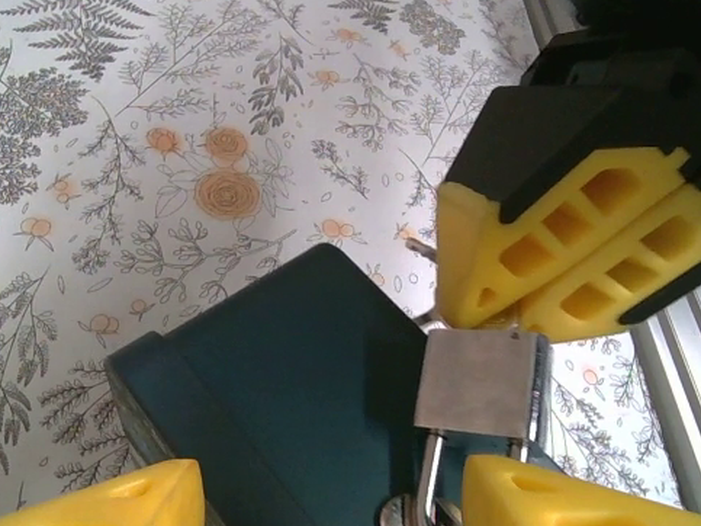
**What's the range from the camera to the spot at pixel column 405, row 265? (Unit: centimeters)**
34.2 cm

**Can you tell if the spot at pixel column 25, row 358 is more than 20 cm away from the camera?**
yes

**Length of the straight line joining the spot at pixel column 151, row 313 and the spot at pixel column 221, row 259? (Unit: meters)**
0.049 m

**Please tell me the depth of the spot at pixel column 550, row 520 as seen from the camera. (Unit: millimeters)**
69 mm

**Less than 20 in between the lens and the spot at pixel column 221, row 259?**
yes

